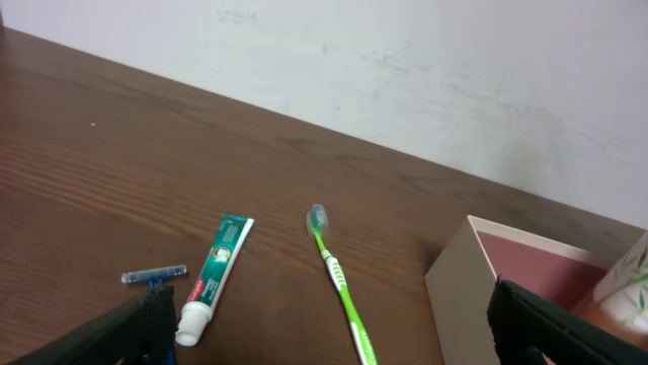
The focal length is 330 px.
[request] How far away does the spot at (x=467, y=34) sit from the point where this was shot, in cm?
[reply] 52.0 cm
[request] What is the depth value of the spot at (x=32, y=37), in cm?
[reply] 56.1 cm
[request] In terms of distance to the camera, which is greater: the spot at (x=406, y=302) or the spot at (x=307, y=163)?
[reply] the spot at (x=307, y=163)
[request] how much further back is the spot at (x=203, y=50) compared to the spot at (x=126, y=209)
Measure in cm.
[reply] 24.7 cm
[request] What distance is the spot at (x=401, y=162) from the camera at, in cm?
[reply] 59.4 cm
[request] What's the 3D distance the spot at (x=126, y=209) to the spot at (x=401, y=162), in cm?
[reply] 43.5 cm
